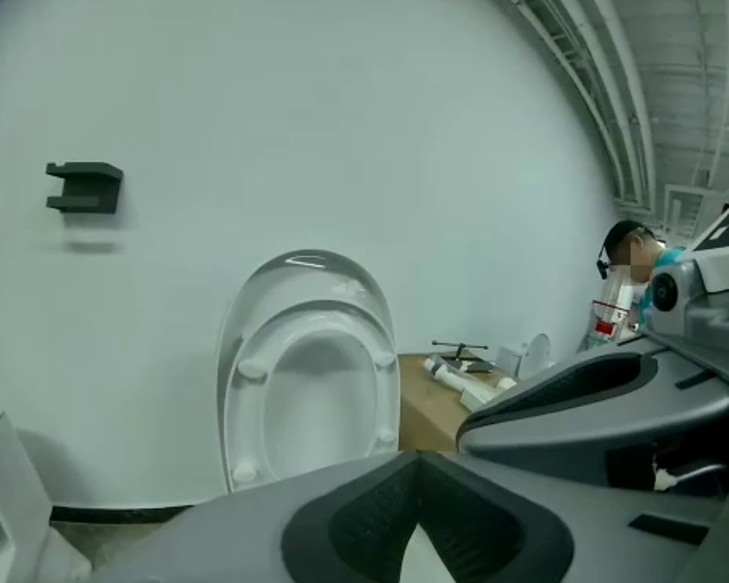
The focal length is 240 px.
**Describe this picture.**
A wide-angle view past grey gripper fingers shows a white toilet with its seat and lid up against a pale wall, with a brown box or table holding various items beside it and a person in a black cap at the right.

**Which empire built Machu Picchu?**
The Inca Empire built Machu Picchu.

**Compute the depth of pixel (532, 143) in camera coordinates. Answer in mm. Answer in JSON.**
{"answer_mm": 1071}

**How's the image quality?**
Slightly soft, with a greenish tint

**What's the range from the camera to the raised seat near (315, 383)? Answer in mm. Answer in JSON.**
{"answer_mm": 473}

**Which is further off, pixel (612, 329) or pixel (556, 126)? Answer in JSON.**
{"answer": "pixel (612, 329)"}

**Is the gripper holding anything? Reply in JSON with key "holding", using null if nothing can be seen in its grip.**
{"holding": null}

